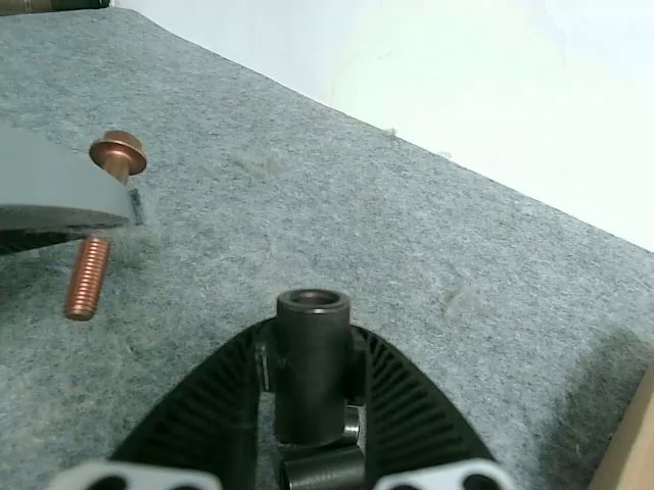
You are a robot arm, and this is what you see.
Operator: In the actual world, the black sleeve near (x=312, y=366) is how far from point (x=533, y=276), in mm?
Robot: 266 millimetres
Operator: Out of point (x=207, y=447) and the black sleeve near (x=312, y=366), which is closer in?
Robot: Point (x=207, y=447)
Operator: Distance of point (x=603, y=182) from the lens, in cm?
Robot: 39.6 centimetres
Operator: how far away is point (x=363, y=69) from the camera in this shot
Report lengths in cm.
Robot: 47.3 centimetres
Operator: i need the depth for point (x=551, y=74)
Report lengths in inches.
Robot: 15.0 inches
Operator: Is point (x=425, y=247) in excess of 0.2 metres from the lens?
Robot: Yes
